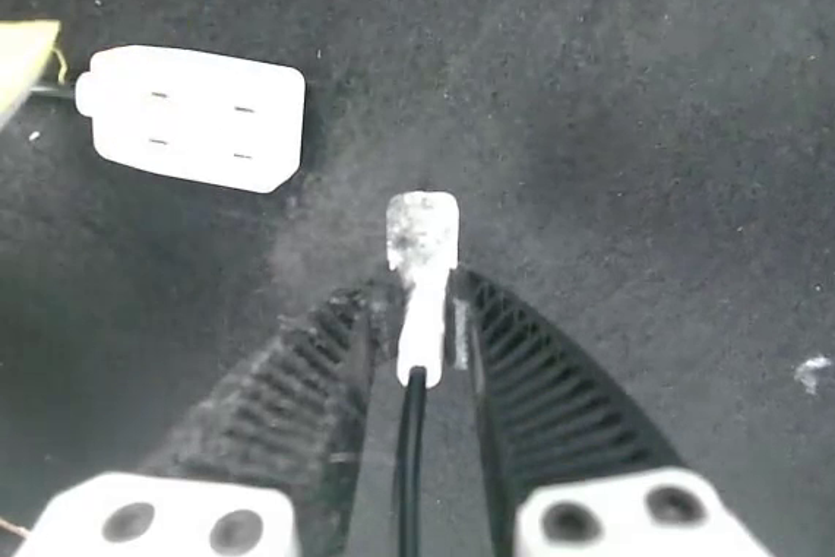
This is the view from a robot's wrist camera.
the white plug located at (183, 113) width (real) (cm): 3.3
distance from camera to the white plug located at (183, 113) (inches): 6.6
